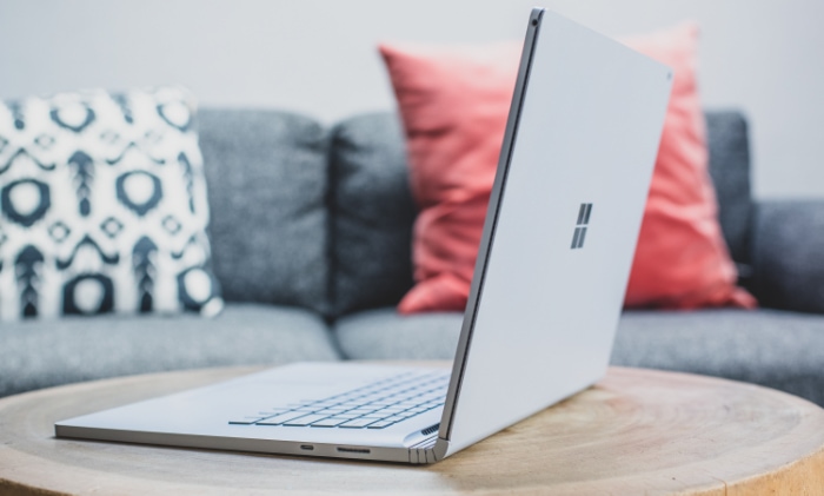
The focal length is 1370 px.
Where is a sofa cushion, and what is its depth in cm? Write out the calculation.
Pixel: (393, 206)
Opposite edges: (333, 217), (746, 171)
Size in the image = √((746 − 333)² + (217 − 171)²) = 416 px
Physical size ≈ 54.8 cm
Distance = focal length × physical size ÷ size in the image = 1370 × 54.8 ÷ 416 = 180.5 cm
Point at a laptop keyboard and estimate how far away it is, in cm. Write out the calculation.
Pixel: (363, 404)
Opposite edges: (231, 423), (445, 390)
Size in the image = √((445 − 231)² + (423 − 390)²) = 217 px
Physical size ≈ 14.3 cm
Distance = focal length × physical size ÷ size in the image = 1370 × 14.3 ÷ 217 = 90.3 cm
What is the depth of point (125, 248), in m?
1.573
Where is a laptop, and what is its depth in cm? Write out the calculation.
Pixel: (507, 301)
Opposite edges: (253, 451), (668, 98)
Size in the image = √((668 − 253)² + (451 − 98)²) = 545 px
Physical size ≈ 34.4 cm
Distance = focal length × physical size ÷ size in the image = 1370 × 34.4 ÷ 545 = 86.5 cm
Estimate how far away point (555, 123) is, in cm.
82.0
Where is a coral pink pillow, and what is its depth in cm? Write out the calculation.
Pixel: (472, 149)
Opposite edges: (409, 134), (719, 226)
Size in the image = √((719 − 409)² + (226 − 134)²) = 323 px
Physical size ≈ 38.8 cm
Distance = focal length × physical size ÷ size in the image = 1370 × 38.8 ÷ 323 = 164.6 cm
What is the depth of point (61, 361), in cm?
130.6
